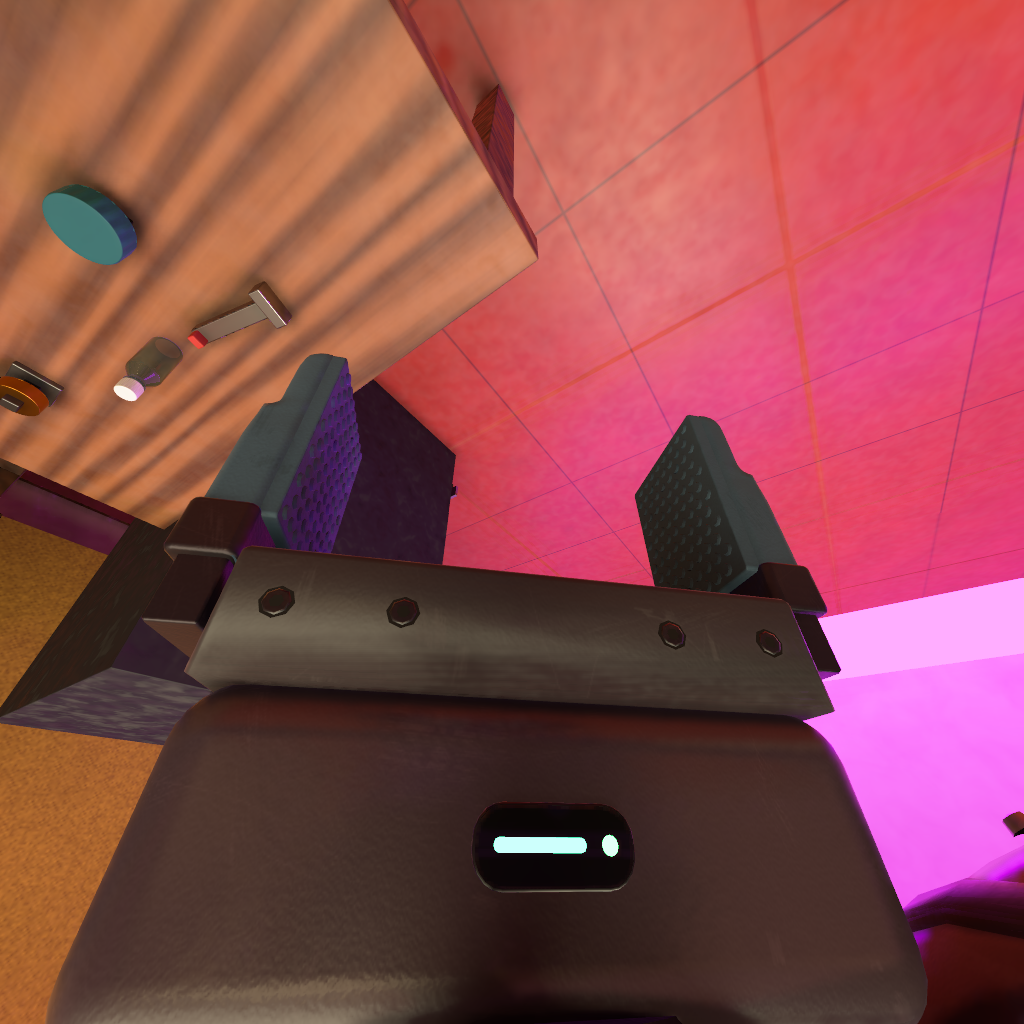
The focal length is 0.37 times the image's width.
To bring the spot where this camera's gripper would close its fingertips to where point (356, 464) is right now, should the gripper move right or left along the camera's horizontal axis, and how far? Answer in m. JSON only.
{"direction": "left", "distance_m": 0.049}

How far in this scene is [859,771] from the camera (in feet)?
12.13

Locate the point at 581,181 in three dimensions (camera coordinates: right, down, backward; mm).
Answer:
(169, -801, -1008)

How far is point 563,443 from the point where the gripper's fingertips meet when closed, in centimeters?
158.2

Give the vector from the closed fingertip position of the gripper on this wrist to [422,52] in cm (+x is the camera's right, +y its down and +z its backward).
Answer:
(-7.4, -35.3, -21.1)

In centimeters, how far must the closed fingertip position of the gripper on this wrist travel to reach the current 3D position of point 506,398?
143.1

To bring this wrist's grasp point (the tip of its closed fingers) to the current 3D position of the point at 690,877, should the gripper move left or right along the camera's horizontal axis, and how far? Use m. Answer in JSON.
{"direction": "right", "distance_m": 0.020}

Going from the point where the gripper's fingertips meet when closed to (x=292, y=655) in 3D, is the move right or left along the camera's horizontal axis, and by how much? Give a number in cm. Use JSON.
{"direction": "left", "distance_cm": 3.0}

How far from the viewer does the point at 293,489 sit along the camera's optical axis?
83mm

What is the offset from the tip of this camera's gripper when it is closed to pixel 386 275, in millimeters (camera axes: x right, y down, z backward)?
(-141, -241, -335)

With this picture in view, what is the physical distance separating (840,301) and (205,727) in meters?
1.68

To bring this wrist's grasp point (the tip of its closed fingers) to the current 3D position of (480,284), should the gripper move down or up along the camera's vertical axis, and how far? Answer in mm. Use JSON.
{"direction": "up", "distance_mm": 235}

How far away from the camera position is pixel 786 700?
0.213ft

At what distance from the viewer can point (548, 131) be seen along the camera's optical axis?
3.076 feet

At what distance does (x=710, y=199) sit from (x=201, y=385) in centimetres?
119.5

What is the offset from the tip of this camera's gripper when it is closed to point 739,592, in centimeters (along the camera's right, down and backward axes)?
(5.1, 4.2, 3.4)

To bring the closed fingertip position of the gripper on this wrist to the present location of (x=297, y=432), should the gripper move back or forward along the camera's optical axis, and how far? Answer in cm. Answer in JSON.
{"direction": "back", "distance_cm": 4.0}

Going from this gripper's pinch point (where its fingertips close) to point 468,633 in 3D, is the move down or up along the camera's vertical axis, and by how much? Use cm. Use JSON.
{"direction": "down", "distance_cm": 4.1}

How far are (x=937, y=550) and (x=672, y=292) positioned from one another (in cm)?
231.0

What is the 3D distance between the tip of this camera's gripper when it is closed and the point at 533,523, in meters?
1.98
